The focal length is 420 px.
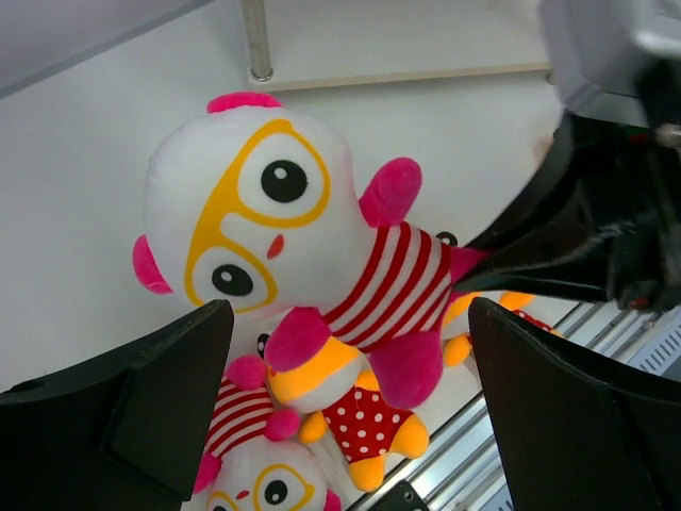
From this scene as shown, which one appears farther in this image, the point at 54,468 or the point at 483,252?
the point at 483,252

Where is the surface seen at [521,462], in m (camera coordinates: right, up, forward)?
(0.044, -0.052, 0.103)

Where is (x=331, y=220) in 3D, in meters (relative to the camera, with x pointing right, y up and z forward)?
(-0.007, 0.017, 0.202)

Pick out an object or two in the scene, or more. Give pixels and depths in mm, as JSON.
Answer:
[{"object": "held toy", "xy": [267, 224], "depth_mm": 193}]

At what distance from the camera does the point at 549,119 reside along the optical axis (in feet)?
2.119

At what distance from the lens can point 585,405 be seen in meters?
0.074

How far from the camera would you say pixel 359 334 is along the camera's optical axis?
231 millimetres

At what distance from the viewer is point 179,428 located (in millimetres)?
105

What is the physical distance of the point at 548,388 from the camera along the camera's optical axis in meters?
0.089

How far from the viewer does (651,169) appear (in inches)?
5.39

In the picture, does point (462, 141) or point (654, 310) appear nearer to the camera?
point (654, 310)

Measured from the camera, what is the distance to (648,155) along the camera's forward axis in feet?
0.454

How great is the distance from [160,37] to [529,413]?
721 millimetres

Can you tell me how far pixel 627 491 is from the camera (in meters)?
0.067

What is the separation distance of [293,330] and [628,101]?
0.568ft

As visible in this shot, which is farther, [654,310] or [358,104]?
[358,104]

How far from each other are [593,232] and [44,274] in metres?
0.586

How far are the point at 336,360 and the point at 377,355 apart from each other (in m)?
0.191
